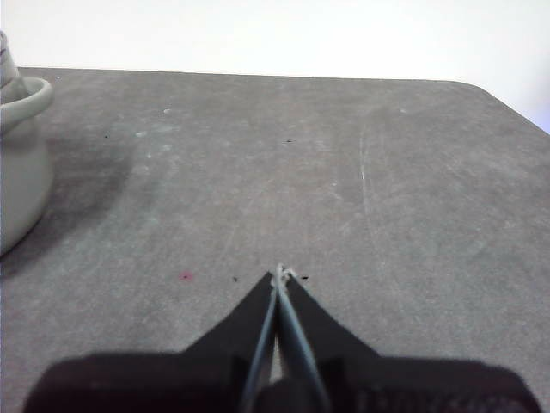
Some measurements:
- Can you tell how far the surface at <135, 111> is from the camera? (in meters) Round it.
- That's 0.55 m.
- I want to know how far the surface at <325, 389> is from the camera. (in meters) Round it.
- 0.07 m from the camera.
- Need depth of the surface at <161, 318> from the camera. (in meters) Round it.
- I'd say 0.26 m.
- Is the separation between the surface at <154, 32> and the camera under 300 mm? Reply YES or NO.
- NO
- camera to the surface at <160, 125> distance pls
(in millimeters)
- Around 515 mm.
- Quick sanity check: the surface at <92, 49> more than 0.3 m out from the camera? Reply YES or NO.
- YES
